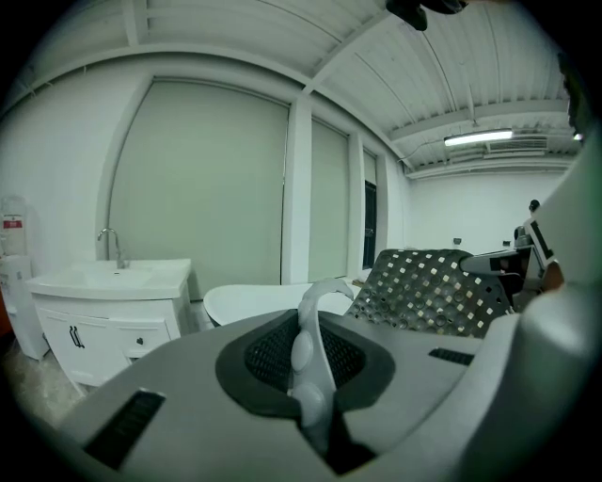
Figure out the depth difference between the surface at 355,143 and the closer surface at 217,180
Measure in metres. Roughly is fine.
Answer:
The surface at 355,143 is farther by 0.8 m.
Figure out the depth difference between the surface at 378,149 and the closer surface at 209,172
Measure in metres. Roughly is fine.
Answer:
The surface at 378,149 is farther by 1.2 m.
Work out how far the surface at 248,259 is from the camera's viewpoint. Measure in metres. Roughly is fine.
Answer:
That's 1.3 m.
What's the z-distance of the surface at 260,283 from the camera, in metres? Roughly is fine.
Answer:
1.3 m.
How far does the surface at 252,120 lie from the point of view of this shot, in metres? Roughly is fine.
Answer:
About 1.1 m from the camera.
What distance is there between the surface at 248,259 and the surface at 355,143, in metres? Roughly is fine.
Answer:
That's roughly 2.2 m.
